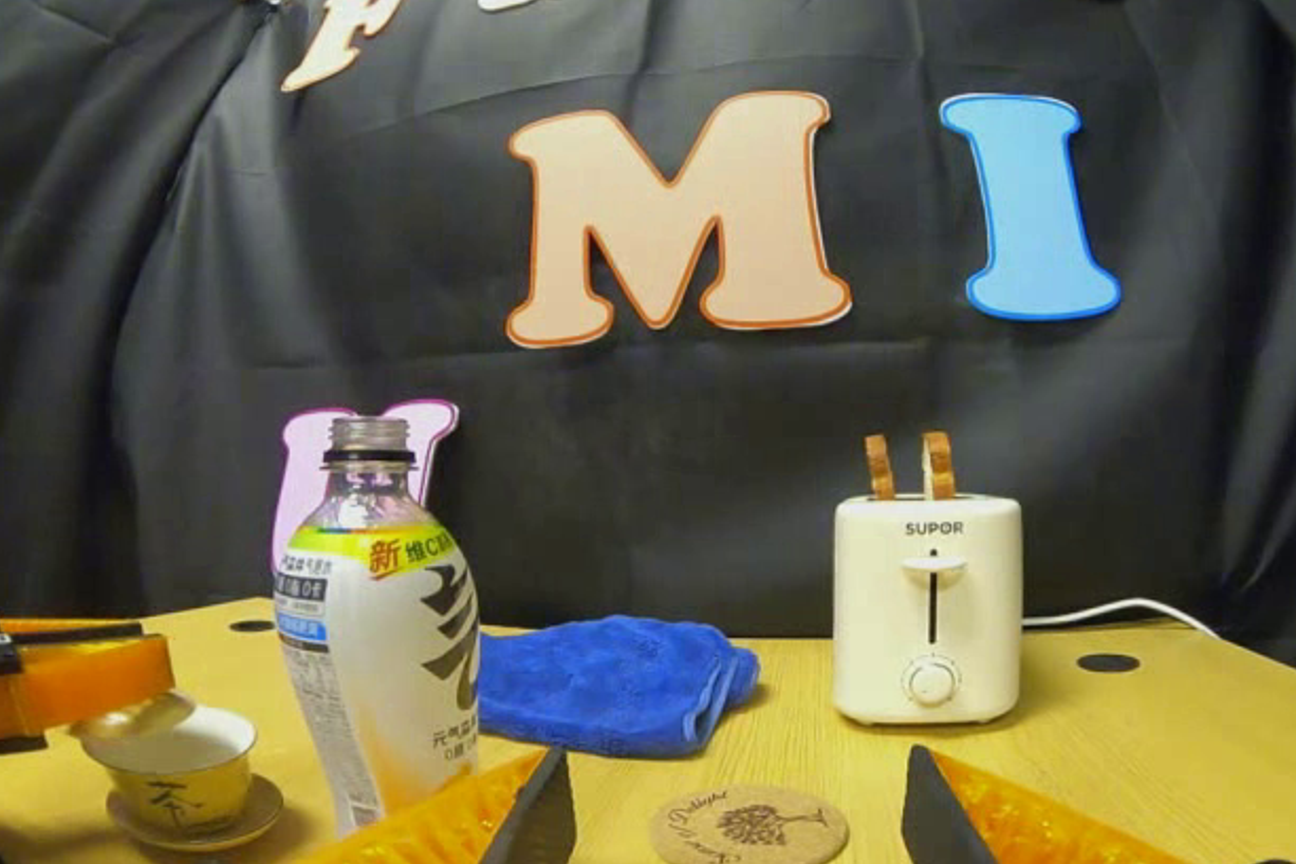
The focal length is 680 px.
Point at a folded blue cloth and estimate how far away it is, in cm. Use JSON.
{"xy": [612, 683], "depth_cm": 46.0}
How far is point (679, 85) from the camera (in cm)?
69.1
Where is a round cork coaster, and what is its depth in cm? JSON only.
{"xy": [749, 831], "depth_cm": 29.3}
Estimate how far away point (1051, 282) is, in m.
0.648
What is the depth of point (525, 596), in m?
0.783
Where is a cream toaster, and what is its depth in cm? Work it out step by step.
Pixel: (927, 605)
Endpoints: (834, 579), (1022, 579)
Size in the image = 1022 - 834 = 188 px
Actual size ≈ 12.5 cm
Distance from the camera = focal length * actual size / size in the image = 680 * 12.5 / 188 = 45.2 cm
